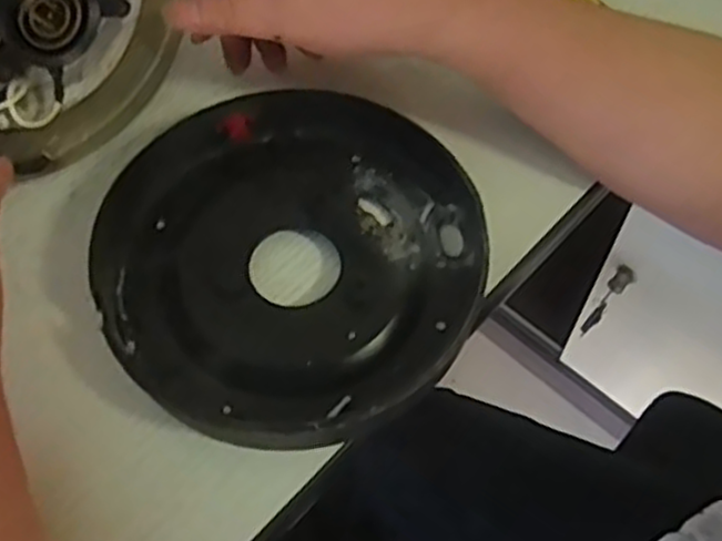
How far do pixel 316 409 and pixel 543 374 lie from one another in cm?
84.8

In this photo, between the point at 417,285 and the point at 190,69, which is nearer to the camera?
the point at 417,285

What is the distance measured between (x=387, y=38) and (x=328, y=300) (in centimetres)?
10.8

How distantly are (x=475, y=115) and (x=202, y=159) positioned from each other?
0.421 feet

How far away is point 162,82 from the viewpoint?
388 mm

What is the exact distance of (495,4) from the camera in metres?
0.325

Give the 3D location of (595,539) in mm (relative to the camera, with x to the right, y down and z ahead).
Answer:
(154, 176, 523)

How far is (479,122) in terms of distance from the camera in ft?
1.252

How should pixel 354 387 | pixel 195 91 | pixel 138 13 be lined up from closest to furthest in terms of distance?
pixel 354 387 → pixel 138 13 → pixel 195 91

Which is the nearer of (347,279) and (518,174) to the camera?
(347,279)

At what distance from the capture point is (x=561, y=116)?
1.109 ft

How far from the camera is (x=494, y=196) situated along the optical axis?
367mm

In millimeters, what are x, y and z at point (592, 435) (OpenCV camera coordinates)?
(316, 224, 1087)

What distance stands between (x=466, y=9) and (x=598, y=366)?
0.745 meters

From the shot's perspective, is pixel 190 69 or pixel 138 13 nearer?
pixel 138 13

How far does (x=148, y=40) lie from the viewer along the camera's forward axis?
37.5cm

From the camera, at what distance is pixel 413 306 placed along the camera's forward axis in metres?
0.332

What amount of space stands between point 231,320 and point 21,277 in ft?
0.308

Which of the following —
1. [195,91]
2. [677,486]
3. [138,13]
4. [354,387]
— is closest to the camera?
[354,387]

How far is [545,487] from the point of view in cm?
55.6

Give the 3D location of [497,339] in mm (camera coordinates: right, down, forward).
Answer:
(191, 97, 1124)

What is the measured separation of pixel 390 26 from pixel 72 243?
0.165 m

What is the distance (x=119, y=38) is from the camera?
1.148ft
